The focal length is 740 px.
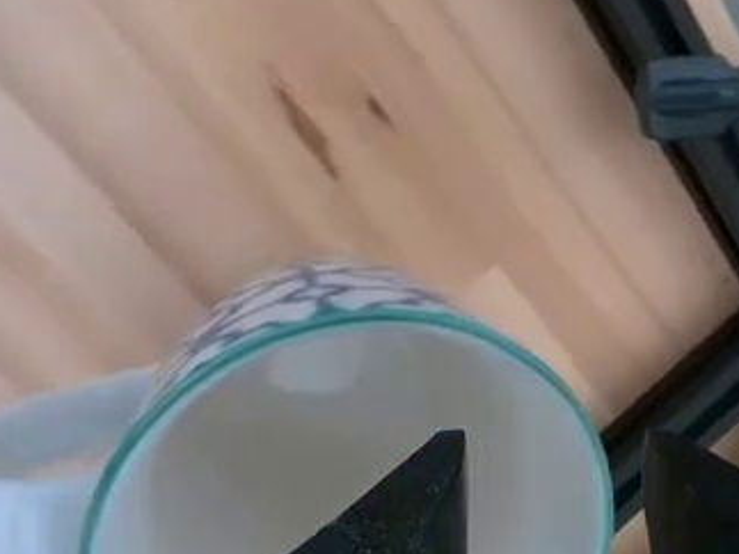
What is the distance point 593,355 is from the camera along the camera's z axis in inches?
9.43

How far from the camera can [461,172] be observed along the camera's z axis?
0.222 metres

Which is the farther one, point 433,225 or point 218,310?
point 433,225

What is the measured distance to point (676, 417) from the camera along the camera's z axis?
228mm

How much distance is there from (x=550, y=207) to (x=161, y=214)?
0.366 feet

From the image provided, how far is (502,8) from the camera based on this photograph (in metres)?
0.215

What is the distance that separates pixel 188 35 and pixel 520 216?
103mm

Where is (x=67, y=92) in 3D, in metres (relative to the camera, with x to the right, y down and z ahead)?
(-0.073, -0.045, 0.202)

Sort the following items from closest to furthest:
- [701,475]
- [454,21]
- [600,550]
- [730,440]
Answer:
[701,475] < [600,550] < [454,21] < [730,440]

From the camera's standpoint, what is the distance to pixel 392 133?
0.710 ft

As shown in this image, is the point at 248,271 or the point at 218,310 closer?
the point at 218,310

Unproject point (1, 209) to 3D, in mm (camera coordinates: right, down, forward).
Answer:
(-90, -16, 205)

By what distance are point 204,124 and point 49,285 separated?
0.190 feet

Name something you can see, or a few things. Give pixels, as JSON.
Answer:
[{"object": "patterned mug", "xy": [328, 475]}]

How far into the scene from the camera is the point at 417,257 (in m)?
0.224

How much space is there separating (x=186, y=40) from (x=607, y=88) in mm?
120

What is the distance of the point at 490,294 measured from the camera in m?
0.230

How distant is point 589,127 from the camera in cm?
22.5
